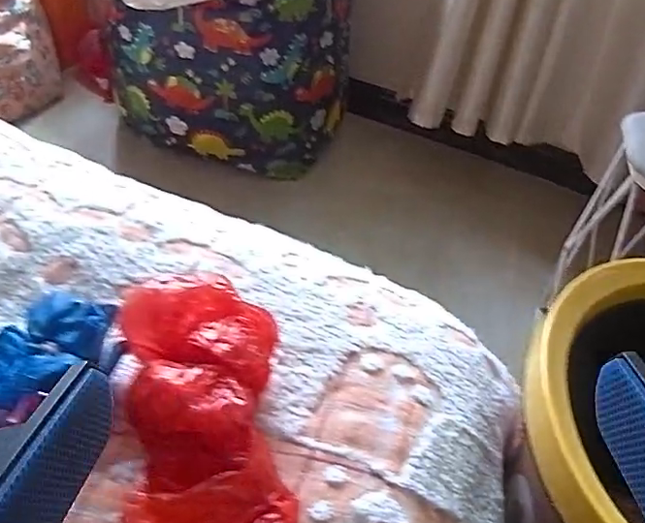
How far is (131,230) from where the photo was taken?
32.4 cm

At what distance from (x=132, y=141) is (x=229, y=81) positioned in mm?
329

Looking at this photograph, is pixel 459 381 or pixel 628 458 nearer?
pixel 628 458

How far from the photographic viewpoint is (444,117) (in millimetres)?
1356

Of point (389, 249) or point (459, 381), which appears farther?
point (389, 249)

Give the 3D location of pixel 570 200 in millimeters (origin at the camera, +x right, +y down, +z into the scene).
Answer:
(611, -142, 1380)

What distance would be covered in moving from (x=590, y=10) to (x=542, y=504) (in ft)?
3.73

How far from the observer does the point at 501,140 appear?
1300mm

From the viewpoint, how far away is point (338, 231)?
1.17 metres

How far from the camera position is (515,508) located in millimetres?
305

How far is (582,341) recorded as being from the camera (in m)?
0.33

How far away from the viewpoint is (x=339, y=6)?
3.598 ft

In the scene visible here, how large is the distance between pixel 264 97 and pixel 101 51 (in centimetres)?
61.9

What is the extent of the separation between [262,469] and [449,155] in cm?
131.0

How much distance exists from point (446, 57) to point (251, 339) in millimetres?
1081

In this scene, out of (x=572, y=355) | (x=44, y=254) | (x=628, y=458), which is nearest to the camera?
(x=628, y=458)

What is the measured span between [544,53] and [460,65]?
0.613ft

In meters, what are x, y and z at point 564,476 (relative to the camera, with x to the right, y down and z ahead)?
(0.102, 0.095, 0.231)

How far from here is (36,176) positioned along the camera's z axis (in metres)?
0.34

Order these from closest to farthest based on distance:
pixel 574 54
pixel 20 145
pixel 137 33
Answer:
pixel 20 145 < pixel 137 33 < pixel 574 54

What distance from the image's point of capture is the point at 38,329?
0.24m

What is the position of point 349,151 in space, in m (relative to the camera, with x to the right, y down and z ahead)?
(0.063, -0.255, 1.369)

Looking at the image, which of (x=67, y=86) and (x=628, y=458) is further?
(x=67, y=86)
